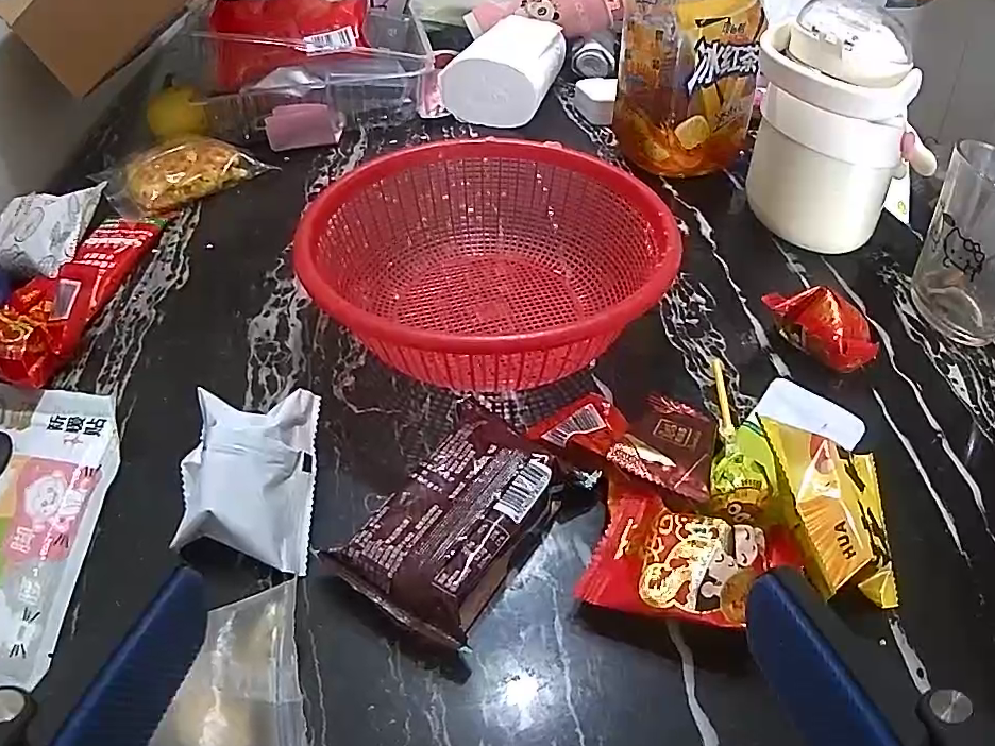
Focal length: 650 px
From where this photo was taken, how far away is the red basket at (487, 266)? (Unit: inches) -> 14.3 in
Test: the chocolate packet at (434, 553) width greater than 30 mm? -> yes
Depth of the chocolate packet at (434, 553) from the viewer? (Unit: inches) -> 8.5 in
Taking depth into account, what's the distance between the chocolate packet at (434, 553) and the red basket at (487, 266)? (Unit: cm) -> 19.2 cm
